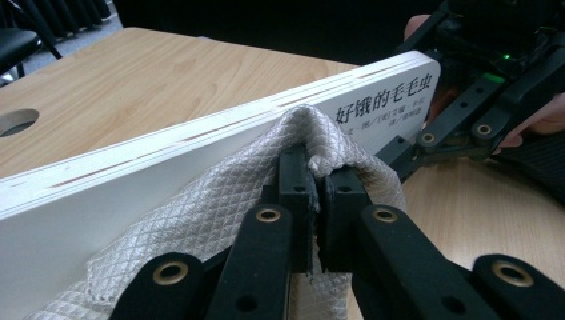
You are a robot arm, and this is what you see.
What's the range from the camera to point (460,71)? 0.155 m
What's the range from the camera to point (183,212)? 0.081 m
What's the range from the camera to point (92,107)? 0.323 m
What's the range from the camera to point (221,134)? 0.084 m
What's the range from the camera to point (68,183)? 0.066 m
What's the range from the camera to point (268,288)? 0.052 m
